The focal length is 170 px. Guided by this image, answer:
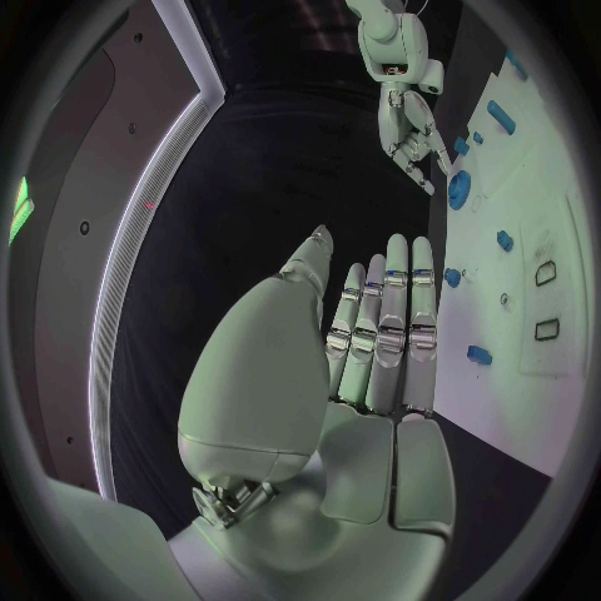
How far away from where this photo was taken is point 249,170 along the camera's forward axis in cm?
71.2

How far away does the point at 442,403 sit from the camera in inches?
6.56

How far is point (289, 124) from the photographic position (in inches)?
28.90

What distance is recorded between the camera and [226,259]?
2.110ft

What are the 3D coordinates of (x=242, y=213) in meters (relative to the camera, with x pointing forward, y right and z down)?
(0.668, -0.258, -0.300)

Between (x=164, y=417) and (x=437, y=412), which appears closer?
(x=437, y=412)

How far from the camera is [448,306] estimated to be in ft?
0.69

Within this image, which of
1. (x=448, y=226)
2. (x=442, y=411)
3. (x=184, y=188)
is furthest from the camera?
(x=184, y=188)

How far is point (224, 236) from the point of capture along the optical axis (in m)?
0.67

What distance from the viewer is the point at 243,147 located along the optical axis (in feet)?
2.51

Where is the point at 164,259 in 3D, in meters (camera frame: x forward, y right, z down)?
(0.740, -0.751, -0.180)

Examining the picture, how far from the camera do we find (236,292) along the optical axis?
1.995ft

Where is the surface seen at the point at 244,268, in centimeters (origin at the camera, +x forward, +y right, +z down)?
(62.0, -21.9, -9.9)

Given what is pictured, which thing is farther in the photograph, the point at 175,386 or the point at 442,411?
the point at 175,386

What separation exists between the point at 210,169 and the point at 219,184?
0.17m

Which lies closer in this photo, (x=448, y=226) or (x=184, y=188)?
(x=448, y=226)

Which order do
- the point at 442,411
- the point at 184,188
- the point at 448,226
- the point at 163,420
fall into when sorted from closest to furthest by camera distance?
the point at 442,411, the point at 448,226, the point at 163,420, the point at 184,188

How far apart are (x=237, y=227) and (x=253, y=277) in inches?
8.25

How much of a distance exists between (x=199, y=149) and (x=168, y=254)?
0.66 m

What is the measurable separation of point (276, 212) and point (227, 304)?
0.35 meters

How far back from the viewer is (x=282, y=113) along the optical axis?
2.537 ft

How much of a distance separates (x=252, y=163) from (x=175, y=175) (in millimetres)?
694

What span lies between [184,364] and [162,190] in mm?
1015
